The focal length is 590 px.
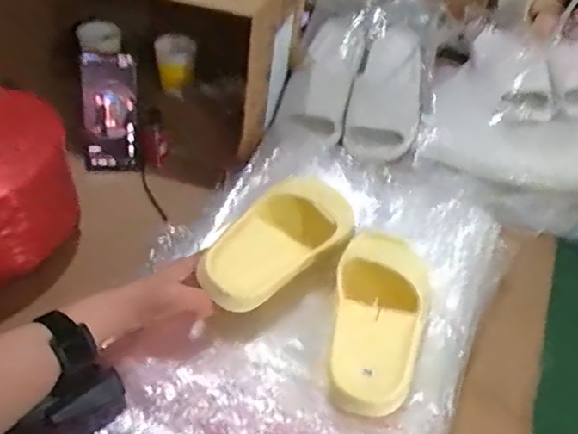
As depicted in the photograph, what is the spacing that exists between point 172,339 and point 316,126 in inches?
16.40

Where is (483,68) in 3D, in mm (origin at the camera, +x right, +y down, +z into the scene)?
(355, -271, 1069)

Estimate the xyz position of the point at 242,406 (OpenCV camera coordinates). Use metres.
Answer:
(-0.042, 0.173, 0.535)

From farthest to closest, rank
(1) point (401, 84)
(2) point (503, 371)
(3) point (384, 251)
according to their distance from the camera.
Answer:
(1) point (401, 84)
(3) point (384, 251)
(2) point (503, 371)

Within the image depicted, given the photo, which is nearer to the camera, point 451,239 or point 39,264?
point 39,264

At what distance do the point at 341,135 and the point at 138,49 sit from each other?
0.37 m

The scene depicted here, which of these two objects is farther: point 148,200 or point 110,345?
point 148,200

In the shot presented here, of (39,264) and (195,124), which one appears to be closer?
(39,264)

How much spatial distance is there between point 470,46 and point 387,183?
47.4cm

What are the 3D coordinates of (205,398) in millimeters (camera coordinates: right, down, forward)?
(-77, 167, 539)

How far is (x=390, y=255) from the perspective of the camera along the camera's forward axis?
0.68 meters

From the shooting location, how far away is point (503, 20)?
235.9cm

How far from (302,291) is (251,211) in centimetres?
10.4

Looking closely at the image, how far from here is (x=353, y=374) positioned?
1.826ft

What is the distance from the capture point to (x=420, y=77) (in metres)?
0.99

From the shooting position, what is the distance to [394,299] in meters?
0.62

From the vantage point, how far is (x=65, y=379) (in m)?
0.53

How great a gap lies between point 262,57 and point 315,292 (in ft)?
1.00

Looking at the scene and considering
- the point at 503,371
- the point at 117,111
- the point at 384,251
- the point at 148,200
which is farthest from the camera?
the point at 148,200

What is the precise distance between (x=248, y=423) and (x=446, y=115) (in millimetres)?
613

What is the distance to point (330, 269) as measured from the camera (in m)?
0.66

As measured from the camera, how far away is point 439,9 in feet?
3.23

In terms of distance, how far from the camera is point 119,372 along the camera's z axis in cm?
55.0
